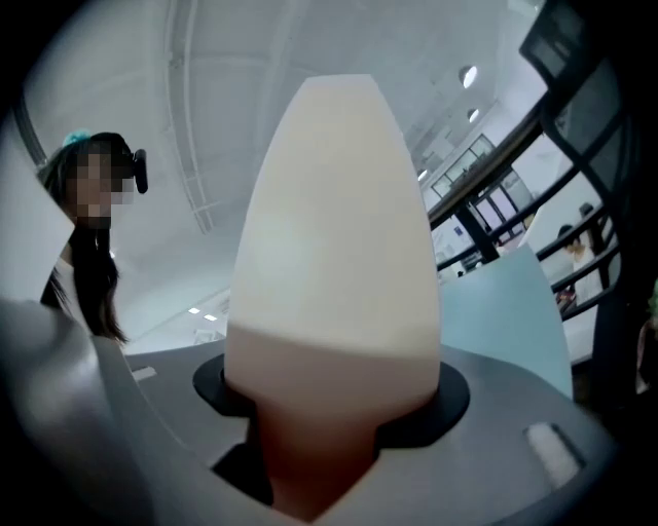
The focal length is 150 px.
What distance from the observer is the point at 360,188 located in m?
0.06

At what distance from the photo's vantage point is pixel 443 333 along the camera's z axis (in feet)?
1.04

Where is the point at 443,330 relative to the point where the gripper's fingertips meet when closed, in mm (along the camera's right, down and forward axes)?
(296, 137, 222)

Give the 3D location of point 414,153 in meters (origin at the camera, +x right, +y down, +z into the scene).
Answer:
(2.806, -3.476, 4.310)

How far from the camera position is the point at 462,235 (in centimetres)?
497.0

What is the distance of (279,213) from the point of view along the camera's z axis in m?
0.06

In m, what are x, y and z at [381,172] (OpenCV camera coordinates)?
(0.024, -0.040, 0.067)

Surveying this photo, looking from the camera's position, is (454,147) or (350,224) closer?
(350,224)

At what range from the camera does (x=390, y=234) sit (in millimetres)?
59

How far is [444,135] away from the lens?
3518 millimetres

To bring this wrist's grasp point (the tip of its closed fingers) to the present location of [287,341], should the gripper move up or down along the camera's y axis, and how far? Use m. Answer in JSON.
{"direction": "up", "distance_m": 0.023}

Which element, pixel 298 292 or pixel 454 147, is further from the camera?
pixel 454 147

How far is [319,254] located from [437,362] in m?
0.06

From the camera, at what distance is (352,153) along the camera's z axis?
0.07 meters

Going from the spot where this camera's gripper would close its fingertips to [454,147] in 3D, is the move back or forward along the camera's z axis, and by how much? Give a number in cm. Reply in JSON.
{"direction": "forward", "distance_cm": 350.6}

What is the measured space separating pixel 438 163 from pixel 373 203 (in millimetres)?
6505

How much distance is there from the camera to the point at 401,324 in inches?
2.02

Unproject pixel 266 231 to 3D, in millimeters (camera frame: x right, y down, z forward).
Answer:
(-26, -10, 59)

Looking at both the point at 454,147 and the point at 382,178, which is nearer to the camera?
the point at 382,178

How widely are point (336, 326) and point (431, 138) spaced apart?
6274 millimetres

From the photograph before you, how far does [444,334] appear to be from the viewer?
31.2 centimetres

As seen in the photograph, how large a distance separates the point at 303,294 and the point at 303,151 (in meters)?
0.07

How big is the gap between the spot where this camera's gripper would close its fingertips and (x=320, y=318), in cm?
6.3
